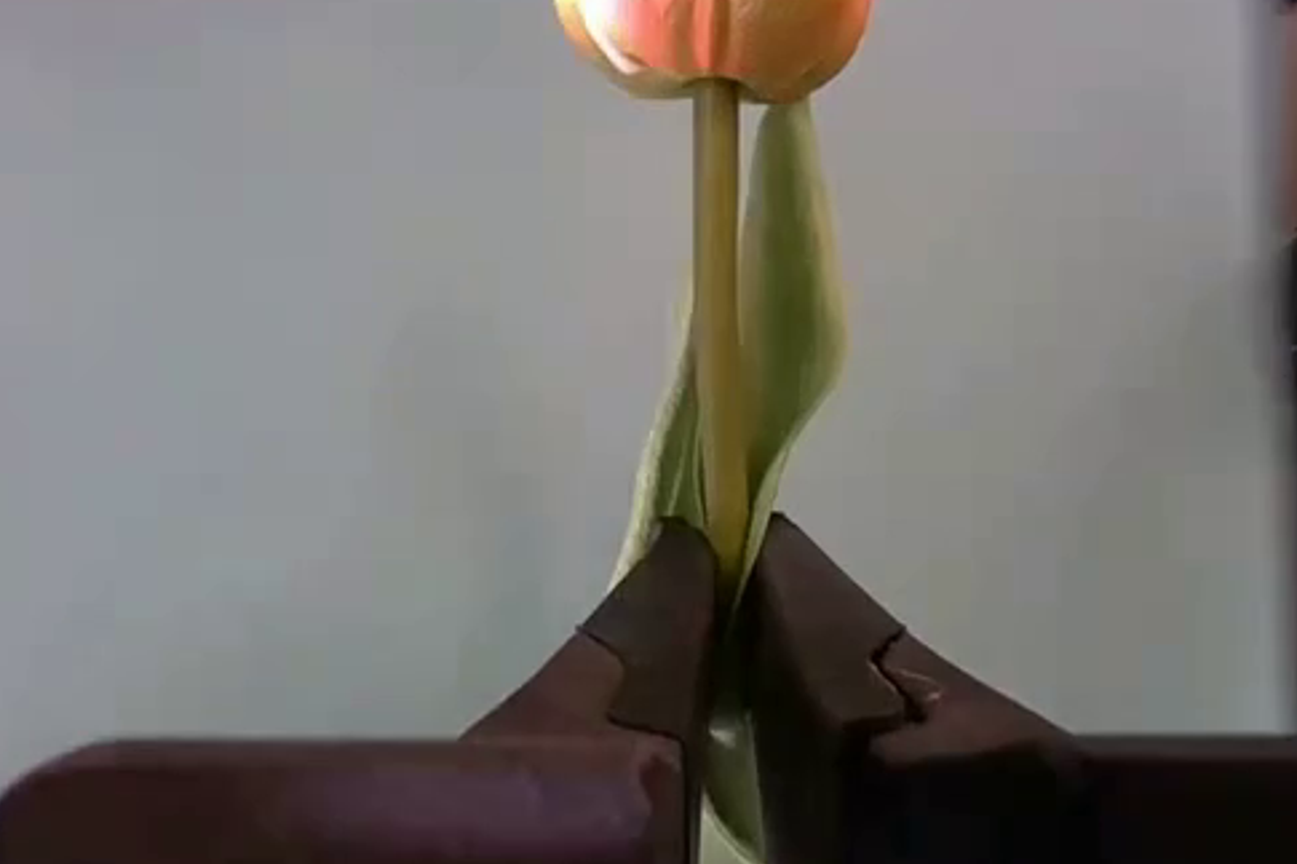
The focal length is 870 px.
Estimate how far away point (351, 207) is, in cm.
22.2
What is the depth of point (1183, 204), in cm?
28.9
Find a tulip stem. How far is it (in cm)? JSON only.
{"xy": [720, 386], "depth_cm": 9.8}
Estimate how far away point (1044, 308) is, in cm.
26.2
